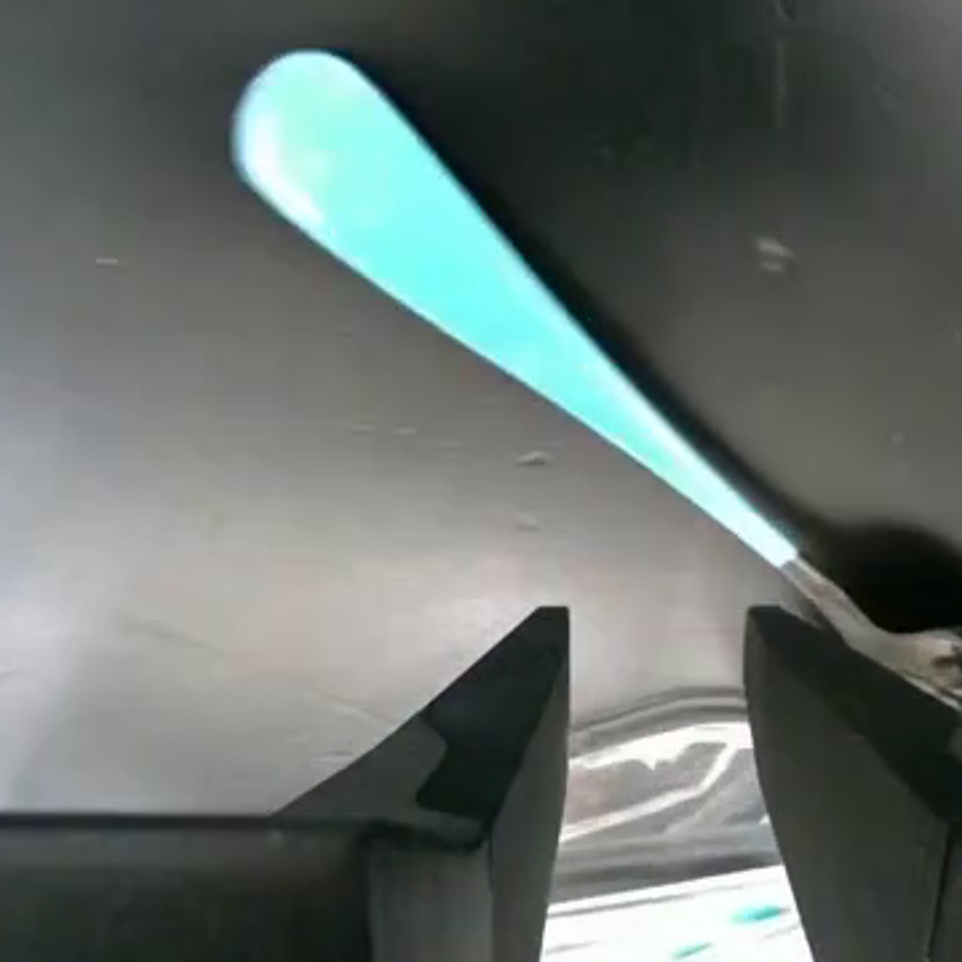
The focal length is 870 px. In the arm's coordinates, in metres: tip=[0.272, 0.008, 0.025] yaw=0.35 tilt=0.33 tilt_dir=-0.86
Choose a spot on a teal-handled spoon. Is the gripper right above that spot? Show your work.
Teal-handled spoon: at (511, 303)
Spot straight below the gripper: (616, 494)
Gap right in the picture ≈ -0.015 m
Gap up in the picture ≈ 0.033 m
Picture right, in the arm's axes = (cos(yaw), sin(yaw)) = (cos(0.35), sin(0.35)) = (0.939, 0.343)
Picture up, in the arm's axes = (-sin(yaw), cos(yaw)) = (-0.343, 0.939)
Move = gap right × picture right + gap up × picture up = -0.015 × (0.939, 0.343) + 0.033 × (-0.343, 0.939) = (-0.025, 0.026) m
Target = tip + move = (0.272, 0.008) + (-0.025, 0.026) = (0.247, 0.034) m
Distance to move = √((-0.025)² + 0.026²) = 0.036 m
Lined up (within 0.02 m)? 0.036 ≥ 0.02, so no
